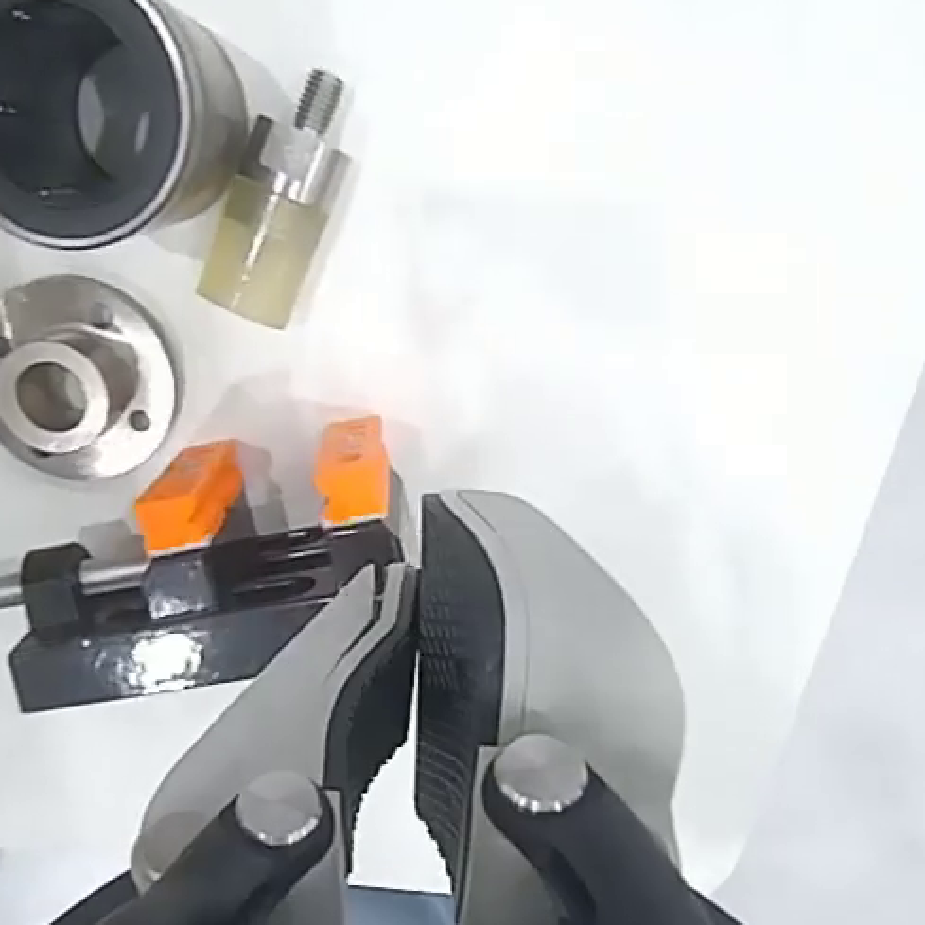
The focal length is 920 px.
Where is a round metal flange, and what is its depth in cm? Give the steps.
Location: (74, 377)
Opposite edges: (74, 277), (74, 481)
Size in pixels = 481 - 277 = 204 px
Real size ~ 5.8 cm
Depth = focal length * real size / size in pixels = 920 * 5.8 / 204 = 26.2 cm
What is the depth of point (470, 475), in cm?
27.5
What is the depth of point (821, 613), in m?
0.295
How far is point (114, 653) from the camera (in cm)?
24.7
